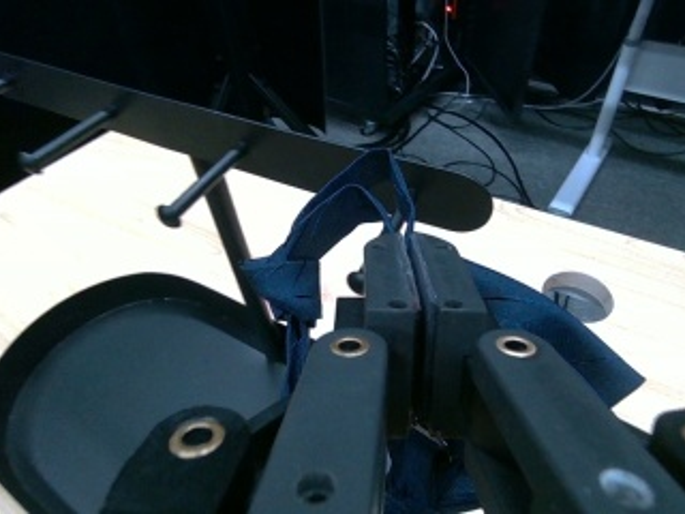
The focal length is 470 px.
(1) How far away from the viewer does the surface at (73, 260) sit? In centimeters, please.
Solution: 41.4cm, roughly.
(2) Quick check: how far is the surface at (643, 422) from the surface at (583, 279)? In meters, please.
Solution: roughly 0.116m
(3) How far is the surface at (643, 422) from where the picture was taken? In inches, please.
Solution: That's 10.4in.
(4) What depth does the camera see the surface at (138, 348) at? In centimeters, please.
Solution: I'd estimate 33.7cm.
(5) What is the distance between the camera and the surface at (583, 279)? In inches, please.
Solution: Somewhere near 13.6in.
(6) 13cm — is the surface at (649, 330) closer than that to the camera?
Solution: no
